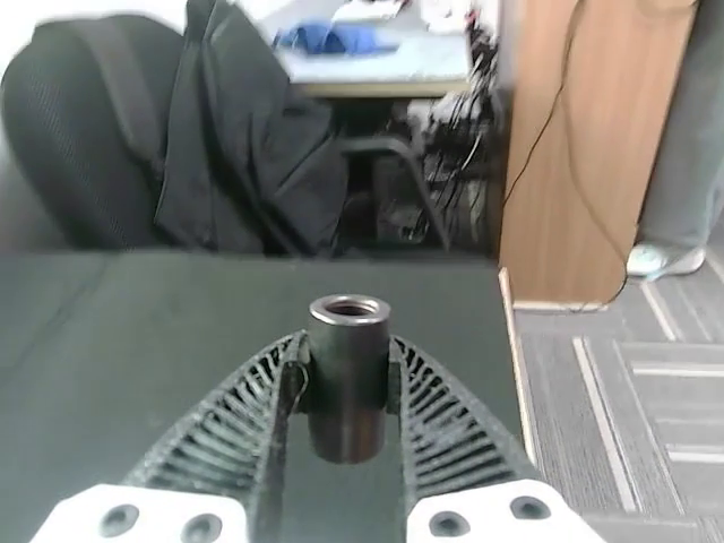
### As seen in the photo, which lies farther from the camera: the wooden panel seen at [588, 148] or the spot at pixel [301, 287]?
wooden panel seen at [588, 148]

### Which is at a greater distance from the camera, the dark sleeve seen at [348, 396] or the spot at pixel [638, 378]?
spot at pixel [638, 378]

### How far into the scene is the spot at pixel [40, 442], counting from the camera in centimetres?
27

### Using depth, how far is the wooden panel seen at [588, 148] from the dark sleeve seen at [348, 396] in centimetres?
100

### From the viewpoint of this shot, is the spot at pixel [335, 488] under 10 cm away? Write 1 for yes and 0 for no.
0

